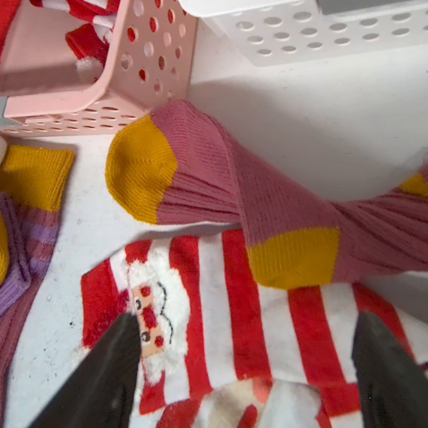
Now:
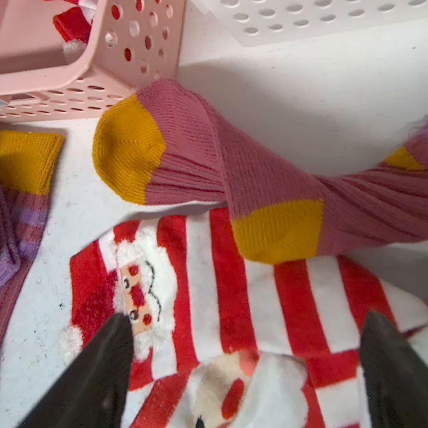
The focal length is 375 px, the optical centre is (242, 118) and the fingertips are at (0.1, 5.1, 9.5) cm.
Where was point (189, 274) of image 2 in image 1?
[201, 297]
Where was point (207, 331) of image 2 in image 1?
[220, 356]
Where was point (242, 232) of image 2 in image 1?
[257, 258]
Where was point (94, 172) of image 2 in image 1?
[106, 190]
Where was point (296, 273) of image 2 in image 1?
[310, 300]
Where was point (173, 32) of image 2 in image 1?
[185, 50]
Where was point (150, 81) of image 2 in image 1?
[164, 101]
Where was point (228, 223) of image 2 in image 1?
[242, 247]
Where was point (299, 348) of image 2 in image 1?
[314, 377]
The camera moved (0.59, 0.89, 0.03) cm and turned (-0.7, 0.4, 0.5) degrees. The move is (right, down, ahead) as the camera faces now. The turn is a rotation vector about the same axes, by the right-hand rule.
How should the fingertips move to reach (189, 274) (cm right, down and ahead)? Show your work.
Same point in image 1: (201, 297)
Lens distortion: small
With the camera's turn undone = (201, 297) rotated by (0.7, -0.4, -0.5) degrees = (200, 292)
Shift in y = 292 - 274 = 18 px
Pixels from centre = 292 - 118 = 174 px
Depth = (focal length * move down - pixels from centre * move ahead) / shift = (375 * 0.89 - 174 * 0.03) / 18 = (333.75 - 5.22) / 18 = 328.53 / 18 = 18.3 cm
Right of the camera ~ -2.6 cm
Down from the camera ~ 7.1 cm
Offset = (right, down, depth) - fingertips = (-2.6, 7.1, 18.3) - (0.1, 5.1, 9.5) = (-2.7, 2.0, 8.8) cm
Between the fingers? no
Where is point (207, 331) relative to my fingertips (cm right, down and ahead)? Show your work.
Same point in image 1: (220, 356)
Lens distortion: small
With the camera's turn undone = (220, 356) rotated by (0.7, -0.4, -0.5) degrees = (220, 350)
Shift in y = 350 - 331 = 19 px
Pixels from centre = 350 - 118 = 232 px
Depth = (focal length * move down - pixels from centre * move ahead) / shift = (375 * 0.89 - 232 * 0.03) / 19 = (333.75 - 6.96) / 19 = 326.79 / 19 = 17.2 cm
Right of the camera ~ -1.6 cm
Down from the camera ~ 9.1 cm
Offset = (right, down, depth) - fingertips = (-1.6, 9.1, 17.2) - (0.1, 5.1, 9.5) = (-1.7, 4.0, 7.7) cm
Between the fingers? no
